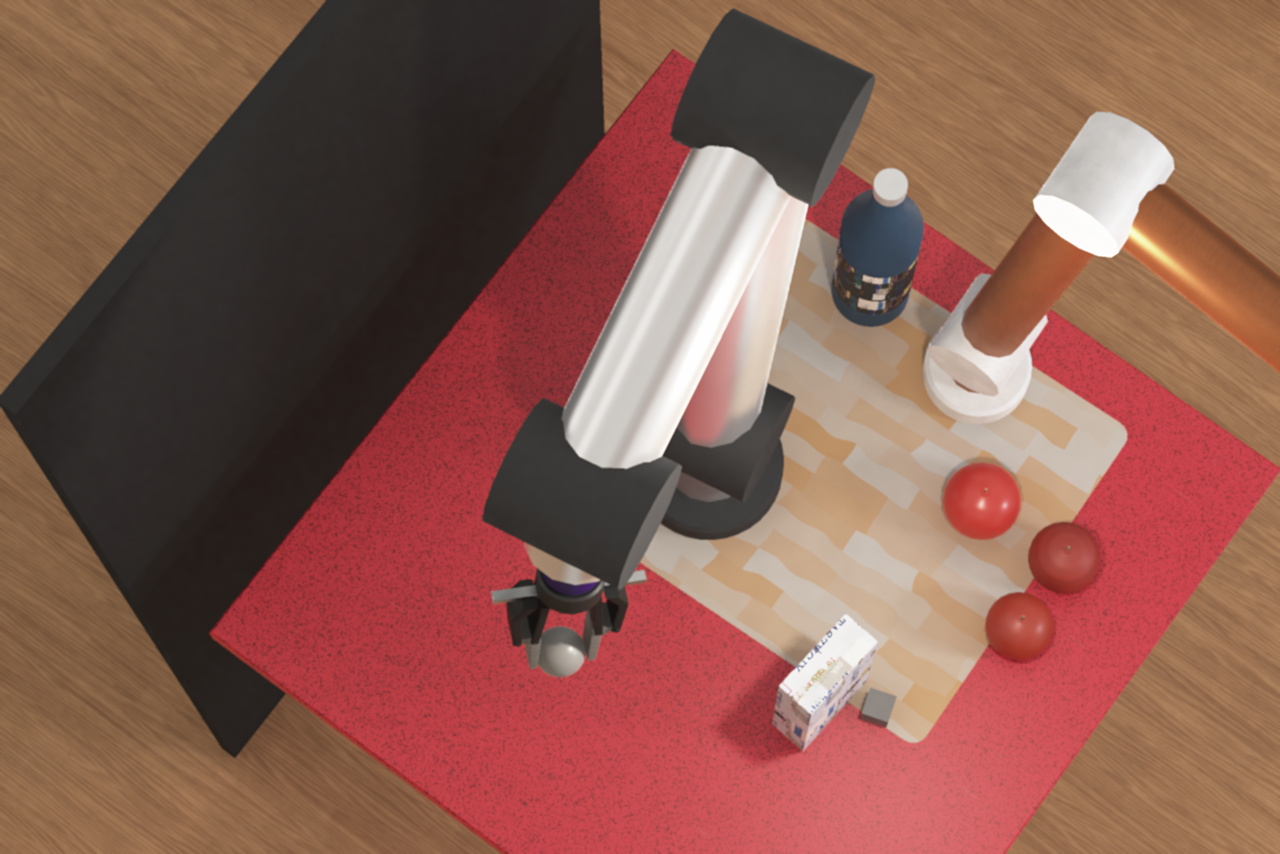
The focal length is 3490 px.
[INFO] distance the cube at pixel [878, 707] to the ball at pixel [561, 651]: 0.5 metres.
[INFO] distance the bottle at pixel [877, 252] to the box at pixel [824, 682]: 0.4 metres.
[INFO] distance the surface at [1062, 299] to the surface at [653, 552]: 1.2 metres.
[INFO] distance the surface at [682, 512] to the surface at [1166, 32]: 1.5 metres.
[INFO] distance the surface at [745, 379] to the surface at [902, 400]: 0.4 metres.
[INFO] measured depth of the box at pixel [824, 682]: 3.1 metres.
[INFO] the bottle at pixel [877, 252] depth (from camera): 3.2 metres.
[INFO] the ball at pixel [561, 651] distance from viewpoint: 2.9 metres.
